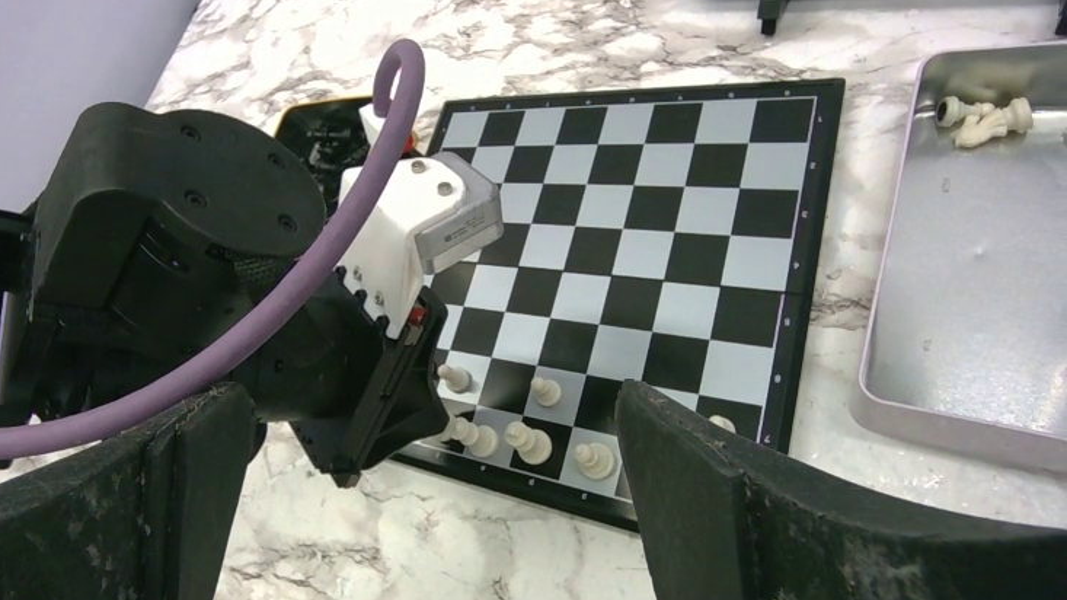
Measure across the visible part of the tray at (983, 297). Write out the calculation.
Physical span: about 20.2 cm
Opposite edges: (958, 51), (958, 455)
Span in pixels = 455 - 51 = 404 px
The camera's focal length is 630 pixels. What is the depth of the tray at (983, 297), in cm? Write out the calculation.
Distance from the camera = focal length * physical span / span in pixels = 630 * 20.2 / 404 = 31.5 cm
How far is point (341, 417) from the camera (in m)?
0.284
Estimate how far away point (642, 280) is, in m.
0.377
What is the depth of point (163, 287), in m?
0.181
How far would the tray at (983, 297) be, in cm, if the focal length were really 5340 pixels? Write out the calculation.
Distance from the camera = focal length * physical span / span in pixels = 5340 * 20.2 / 404 = 267.0 cm
